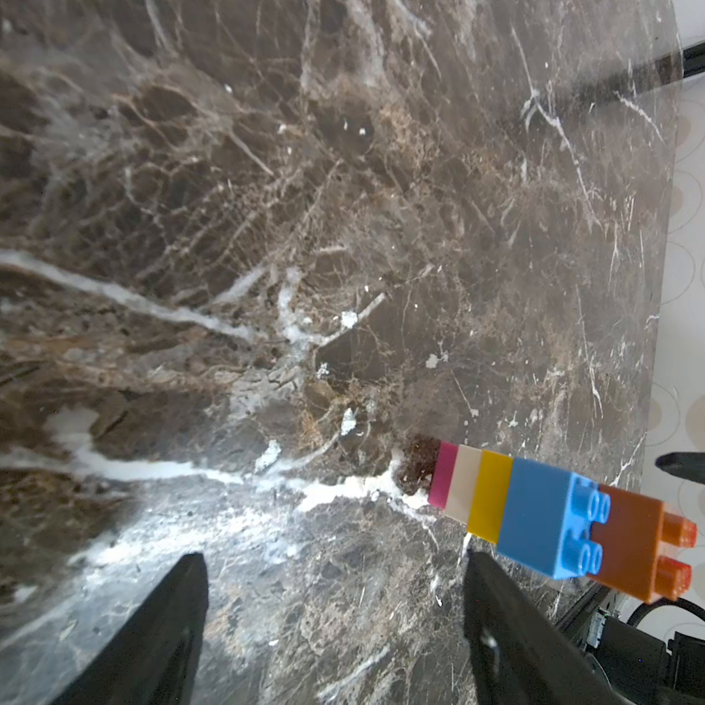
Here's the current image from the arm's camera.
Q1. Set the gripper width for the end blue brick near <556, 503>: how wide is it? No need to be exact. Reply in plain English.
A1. Best guess: 0.03 metres.

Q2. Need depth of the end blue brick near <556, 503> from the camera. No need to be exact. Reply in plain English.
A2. 0.13 metres, roughly.

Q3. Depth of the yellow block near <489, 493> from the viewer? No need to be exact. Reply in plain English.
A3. Around 0.15 metres.

